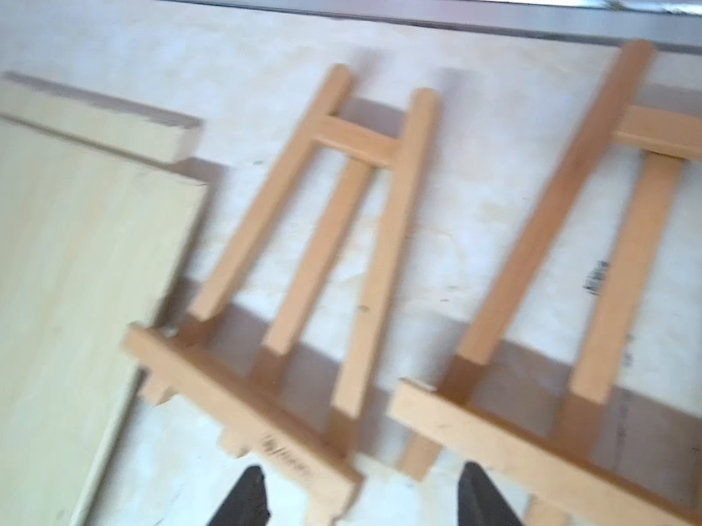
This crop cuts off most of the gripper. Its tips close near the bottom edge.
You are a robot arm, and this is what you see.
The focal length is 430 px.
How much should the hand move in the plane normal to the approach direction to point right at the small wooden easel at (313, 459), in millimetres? 24 to the left and 121 down
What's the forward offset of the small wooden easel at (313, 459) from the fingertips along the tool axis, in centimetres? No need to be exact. 11
